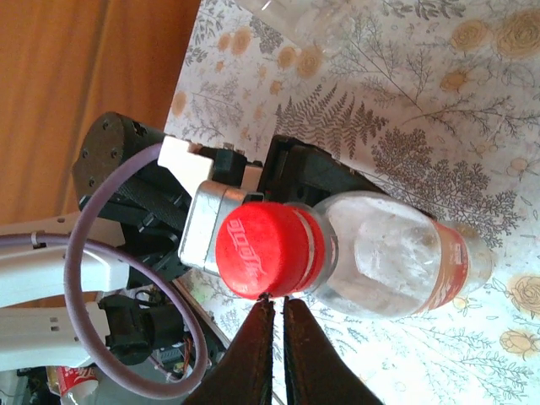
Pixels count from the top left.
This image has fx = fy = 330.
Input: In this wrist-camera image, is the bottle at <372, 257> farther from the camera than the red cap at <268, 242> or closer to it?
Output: farther
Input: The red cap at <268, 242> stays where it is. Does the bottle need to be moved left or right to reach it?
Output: left
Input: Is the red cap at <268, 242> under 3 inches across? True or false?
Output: True
